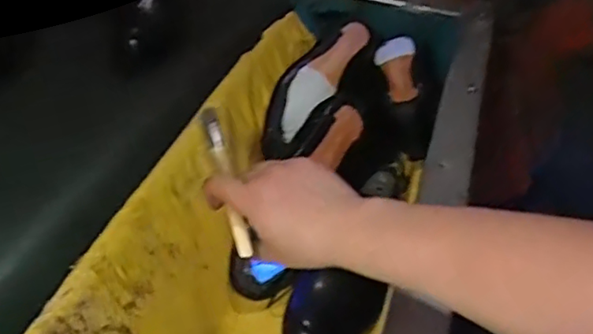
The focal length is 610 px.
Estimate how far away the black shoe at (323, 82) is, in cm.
81.3
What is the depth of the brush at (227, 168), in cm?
52.9
